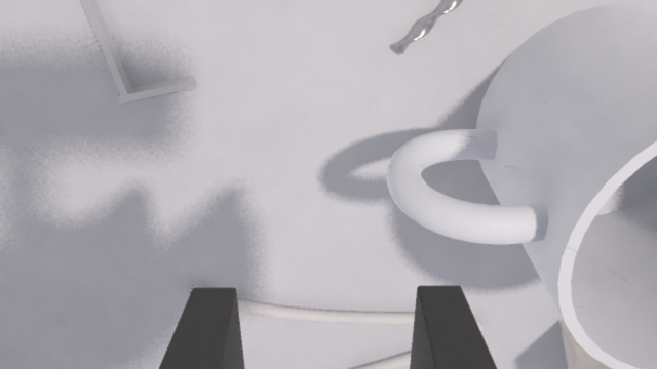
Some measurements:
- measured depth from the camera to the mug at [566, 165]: 0.136 meters
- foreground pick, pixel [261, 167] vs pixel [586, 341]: Pixel [586, 341]
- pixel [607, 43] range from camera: 0.156 meters
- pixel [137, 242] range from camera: 0.223 meters
